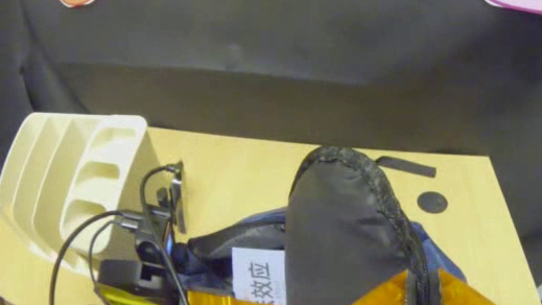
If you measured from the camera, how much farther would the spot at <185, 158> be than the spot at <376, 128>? 0.121 metres
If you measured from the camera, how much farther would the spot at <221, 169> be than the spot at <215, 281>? 0.254 metres
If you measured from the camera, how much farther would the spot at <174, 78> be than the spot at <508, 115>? 0.216 metres
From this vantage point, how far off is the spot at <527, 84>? 0.452 metres
